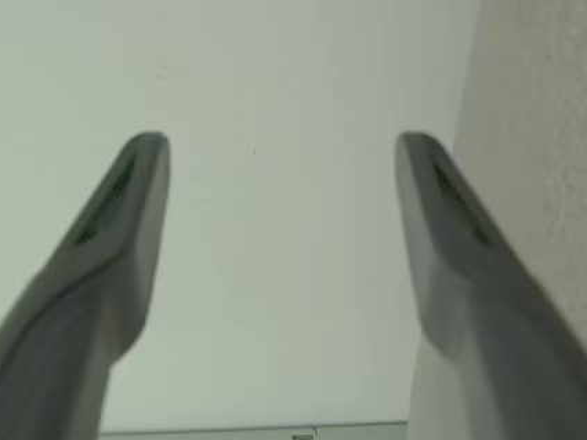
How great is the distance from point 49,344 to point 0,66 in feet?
2.031

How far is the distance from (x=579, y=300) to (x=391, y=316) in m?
0.634

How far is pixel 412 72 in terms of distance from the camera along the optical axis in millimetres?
643

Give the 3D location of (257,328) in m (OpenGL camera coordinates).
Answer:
(-0.047, -0.137, -0.893)

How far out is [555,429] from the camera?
0.071m

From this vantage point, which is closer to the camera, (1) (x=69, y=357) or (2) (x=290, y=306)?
(1) (x=69, y=357)

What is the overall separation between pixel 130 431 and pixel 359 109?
2.042 ft

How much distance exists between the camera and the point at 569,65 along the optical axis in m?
0.252

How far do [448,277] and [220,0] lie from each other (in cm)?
54.3

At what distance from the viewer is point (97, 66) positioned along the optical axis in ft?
2.048

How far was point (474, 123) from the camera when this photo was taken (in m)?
0.375

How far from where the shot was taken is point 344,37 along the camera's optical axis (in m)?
0.614

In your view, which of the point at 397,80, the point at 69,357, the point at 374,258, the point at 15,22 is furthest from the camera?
the point at 374,258

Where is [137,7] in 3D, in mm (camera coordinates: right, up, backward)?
(-142, 192, -586)

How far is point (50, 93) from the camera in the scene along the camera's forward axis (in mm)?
643

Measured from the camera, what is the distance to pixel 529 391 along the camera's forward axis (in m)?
0.074

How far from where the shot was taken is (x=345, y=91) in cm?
65.5

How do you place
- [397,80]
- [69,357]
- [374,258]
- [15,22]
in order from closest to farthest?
[69,357] < [15,22] < [397,80] < [374,258]

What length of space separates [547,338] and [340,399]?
0.958 meters

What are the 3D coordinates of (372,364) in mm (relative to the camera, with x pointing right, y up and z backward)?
(105, -192, -955)

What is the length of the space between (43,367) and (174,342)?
33.53 inches

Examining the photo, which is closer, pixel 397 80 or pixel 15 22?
pixel 15 22

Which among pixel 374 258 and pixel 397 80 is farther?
pixel 374 258
